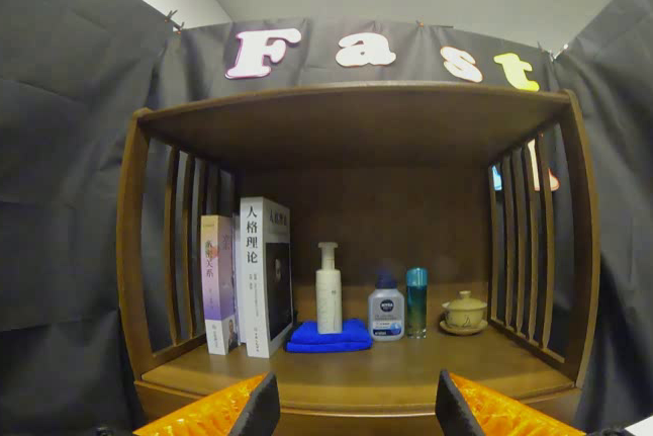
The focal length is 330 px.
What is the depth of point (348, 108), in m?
0.368
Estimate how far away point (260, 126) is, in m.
0.406
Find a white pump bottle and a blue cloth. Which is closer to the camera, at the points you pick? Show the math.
White pump bottle: pixel (330, 275), depth ≈ 55.9 cm
Blue cloth: pixel (347, 341), depth ≈ 49.7 cm
Compare the depths: 49.7 < 55.9
Answer: blue cloth
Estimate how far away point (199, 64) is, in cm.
98.0
